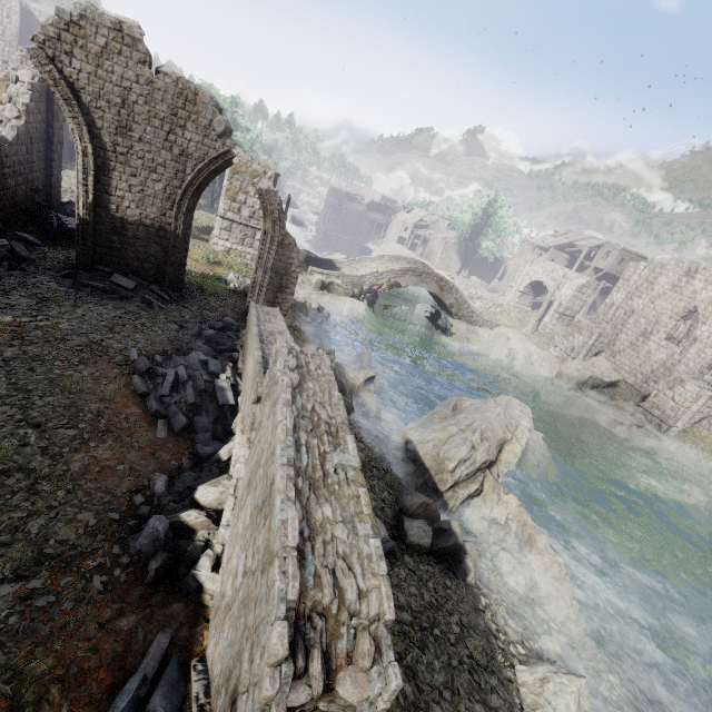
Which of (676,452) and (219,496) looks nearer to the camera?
(219,496)

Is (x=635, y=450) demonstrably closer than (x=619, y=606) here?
No

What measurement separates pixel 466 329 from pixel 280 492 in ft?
104

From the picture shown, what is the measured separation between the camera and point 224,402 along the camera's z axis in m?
8.42

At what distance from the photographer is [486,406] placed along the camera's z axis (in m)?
14.0

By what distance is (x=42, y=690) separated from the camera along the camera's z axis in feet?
11.0

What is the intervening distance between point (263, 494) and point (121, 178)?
495 inches

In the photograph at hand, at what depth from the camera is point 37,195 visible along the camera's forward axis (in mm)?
17438

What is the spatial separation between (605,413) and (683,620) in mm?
13453

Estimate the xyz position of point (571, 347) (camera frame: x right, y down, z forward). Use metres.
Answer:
(18.62, -0.72, 30.80)

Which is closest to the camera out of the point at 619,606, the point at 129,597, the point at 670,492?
the point at 129,597

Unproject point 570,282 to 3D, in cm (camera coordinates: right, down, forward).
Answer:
(2060, -712, 3425)

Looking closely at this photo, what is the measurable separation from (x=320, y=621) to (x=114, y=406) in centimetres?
687

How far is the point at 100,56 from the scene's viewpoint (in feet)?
32.7

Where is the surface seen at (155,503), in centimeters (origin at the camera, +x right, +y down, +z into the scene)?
(-314, 230, 557)

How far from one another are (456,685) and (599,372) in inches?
1073

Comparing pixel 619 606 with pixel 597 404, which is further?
pixel 597 404

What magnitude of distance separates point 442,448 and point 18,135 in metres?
20.8

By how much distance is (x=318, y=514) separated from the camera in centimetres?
301

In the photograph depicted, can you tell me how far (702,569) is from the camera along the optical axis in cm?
1410

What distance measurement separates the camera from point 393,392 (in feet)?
60.3

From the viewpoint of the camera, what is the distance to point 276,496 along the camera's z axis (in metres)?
2.94

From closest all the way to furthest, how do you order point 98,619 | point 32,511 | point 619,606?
point 98,619 < point 32,511 < point 619,606
